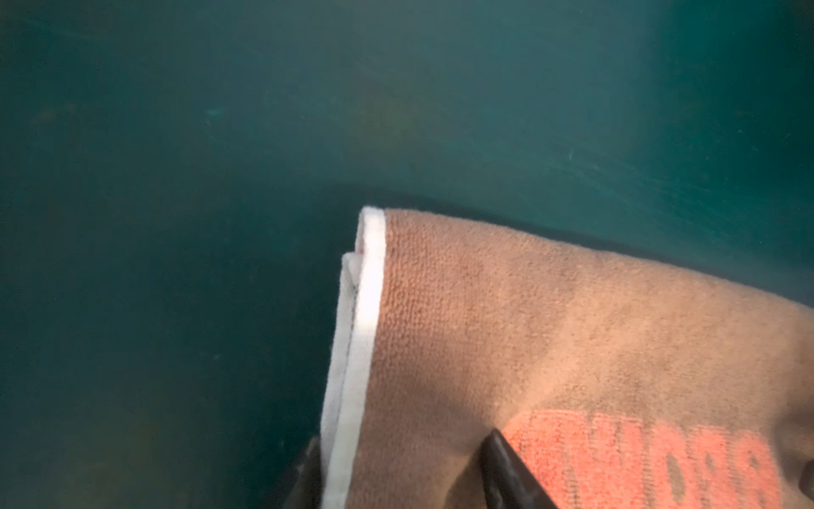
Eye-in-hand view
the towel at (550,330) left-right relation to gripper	right
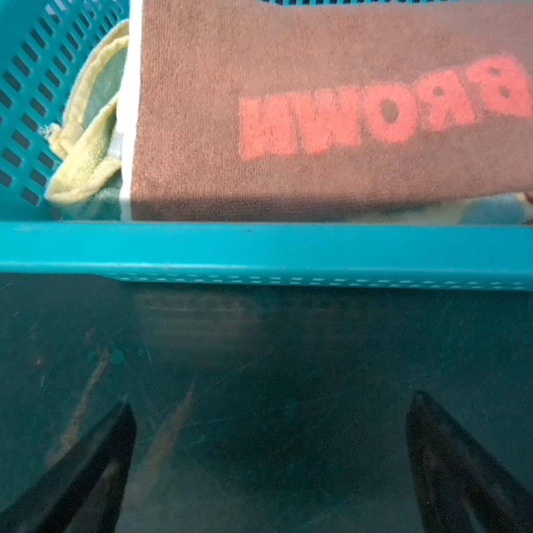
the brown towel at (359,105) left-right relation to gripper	right
